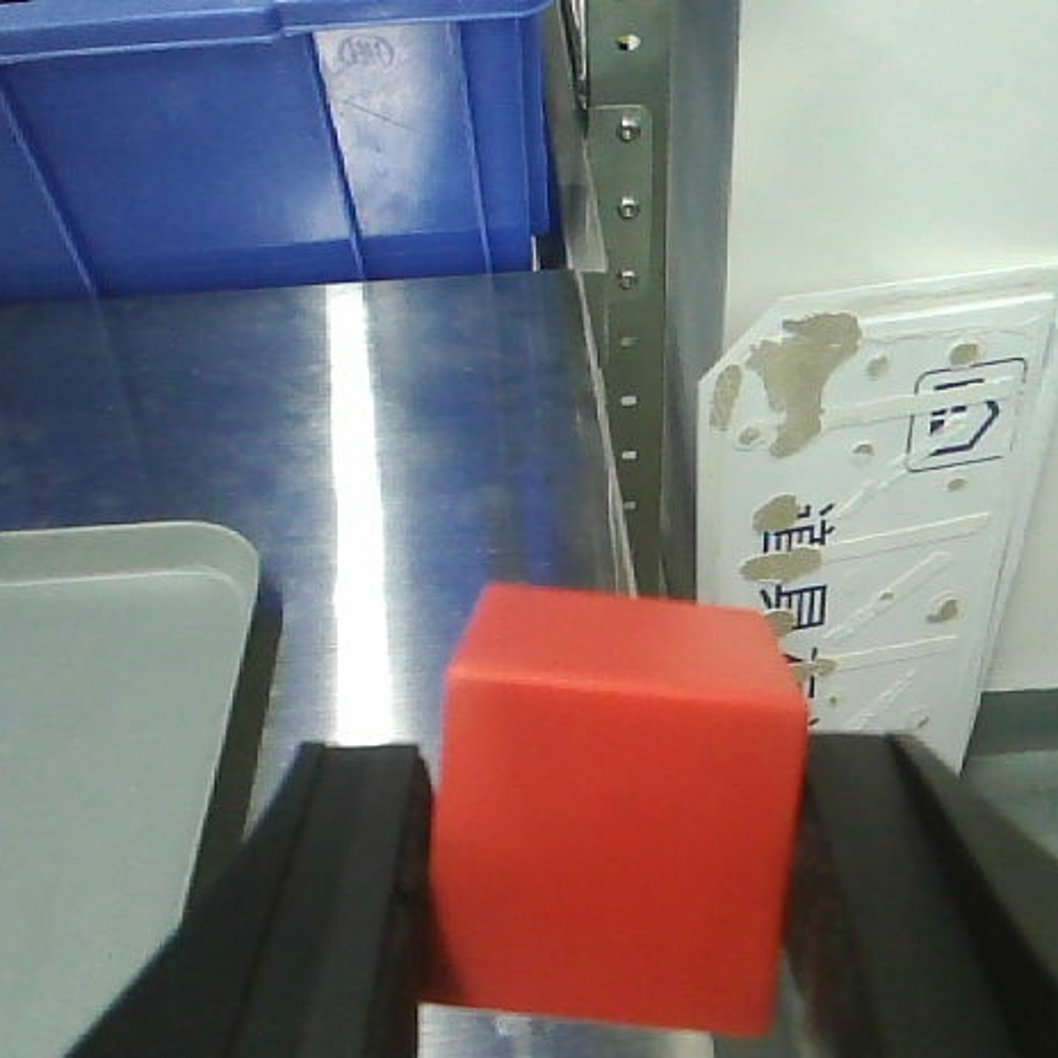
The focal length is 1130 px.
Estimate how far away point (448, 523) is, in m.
0.426
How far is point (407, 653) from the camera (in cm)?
37.6
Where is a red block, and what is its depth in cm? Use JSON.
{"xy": [628, 739], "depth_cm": 9.8}
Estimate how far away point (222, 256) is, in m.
0.576
